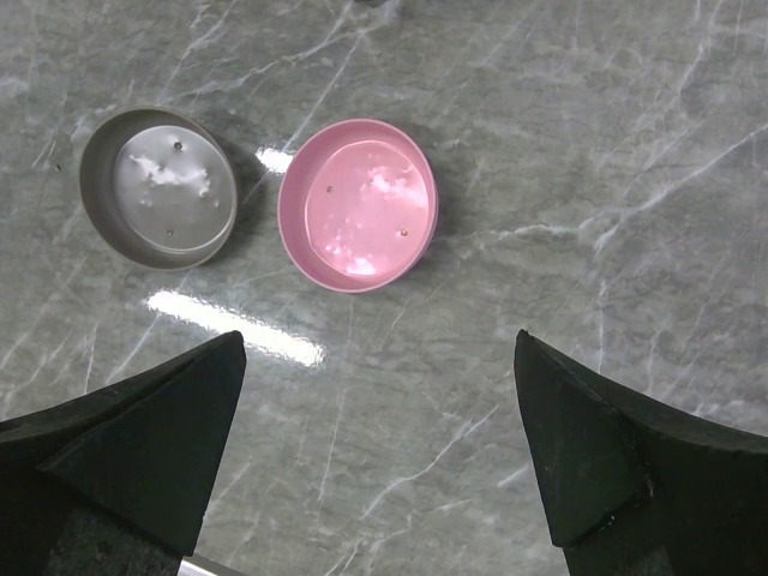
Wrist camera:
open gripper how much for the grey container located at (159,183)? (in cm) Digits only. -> 11.1
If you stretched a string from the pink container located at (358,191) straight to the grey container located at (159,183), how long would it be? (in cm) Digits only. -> 14.9
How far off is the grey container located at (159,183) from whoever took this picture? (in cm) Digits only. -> 34.4
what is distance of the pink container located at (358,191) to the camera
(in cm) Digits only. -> 32.7
